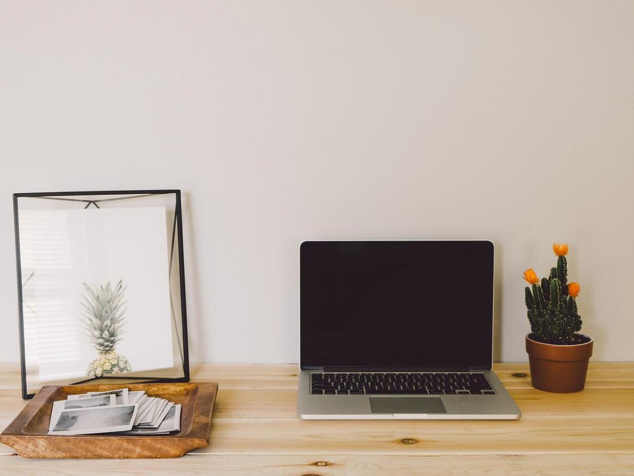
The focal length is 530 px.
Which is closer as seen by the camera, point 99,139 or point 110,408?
point 110,408

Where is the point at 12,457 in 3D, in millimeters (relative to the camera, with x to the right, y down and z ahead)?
(-484, 350, 839)

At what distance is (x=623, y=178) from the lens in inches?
45.8

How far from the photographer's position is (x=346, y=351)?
113 centimetres

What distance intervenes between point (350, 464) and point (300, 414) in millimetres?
163

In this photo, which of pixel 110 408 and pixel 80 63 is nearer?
pixel 110 408

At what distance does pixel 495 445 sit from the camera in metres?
0.86

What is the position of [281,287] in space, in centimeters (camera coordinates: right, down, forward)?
(-8, 11, 120)

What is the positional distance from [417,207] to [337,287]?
25cm

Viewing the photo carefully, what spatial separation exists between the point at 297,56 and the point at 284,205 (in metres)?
0.32

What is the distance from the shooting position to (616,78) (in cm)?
114

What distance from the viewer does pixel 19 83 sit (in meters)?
1.15

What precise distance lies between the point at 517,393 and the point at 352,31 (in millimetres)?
823

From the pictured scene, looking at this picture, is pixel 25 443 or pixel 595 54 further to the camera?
pixel 595 54

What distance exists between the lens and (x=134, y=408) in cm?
94

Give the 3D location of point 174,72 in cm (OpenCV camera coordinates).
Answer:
(-31, -36, 114)

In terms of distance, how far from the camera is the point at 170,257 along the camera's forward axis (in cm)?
115

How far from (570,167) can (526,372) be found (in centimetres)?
46

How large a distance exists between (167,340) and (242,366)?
0.59ft

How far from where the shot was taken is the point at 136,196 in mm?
1142

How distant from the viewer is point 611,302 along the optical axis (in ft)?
3.93
